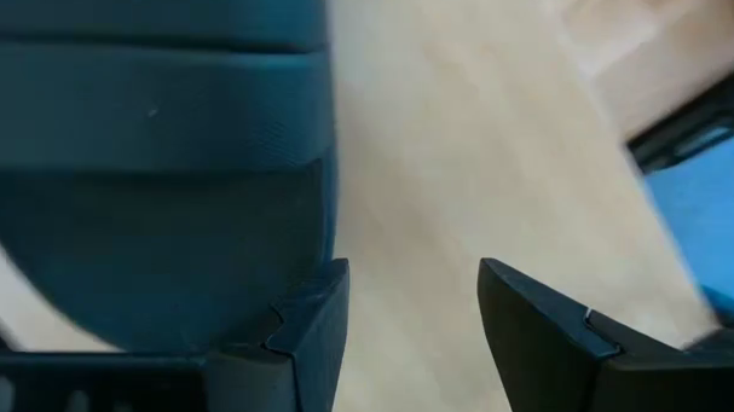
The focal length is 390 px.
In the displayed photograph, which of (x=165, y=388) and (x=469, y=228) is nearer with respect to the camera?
(x=165, y=388)

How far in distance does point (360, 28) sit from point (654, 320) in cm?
15.0

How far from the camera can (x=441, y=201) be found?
139mm

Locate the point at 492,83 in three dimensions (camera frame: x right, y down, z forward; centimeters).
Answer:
(4.2, -4.1, 13.0)

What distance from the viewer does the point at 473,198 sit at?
0.455 ft

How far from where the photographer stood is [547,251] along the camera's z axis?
0.142 m

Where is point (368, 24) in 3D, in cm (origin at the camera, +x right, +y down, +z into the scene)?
(0.0, -5.9, 12.7)

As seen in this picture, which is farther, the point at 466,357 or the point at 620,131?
the point at 620,131

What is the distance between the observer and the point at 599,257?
14.2cm

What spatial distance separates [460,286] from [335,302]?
74mm

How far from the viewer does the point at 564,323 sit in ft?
0.218

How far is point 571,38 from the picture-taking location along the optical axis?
0.255 meters

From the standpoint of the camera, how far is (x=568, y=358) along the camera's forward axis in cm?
6.2

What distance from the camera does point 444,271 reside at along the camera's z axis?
0.472 feet

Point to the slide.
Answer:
(146,166)

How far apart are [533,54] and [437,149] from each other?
0.144ft

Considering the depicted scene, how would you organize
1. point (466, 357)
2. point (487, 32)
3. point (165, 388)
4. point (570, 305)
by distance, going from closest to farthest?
point (165, 388)
point (570, 305)
point (487, 32)
point (466, 357)

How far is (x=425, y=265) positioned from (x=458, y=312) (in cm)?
2.3
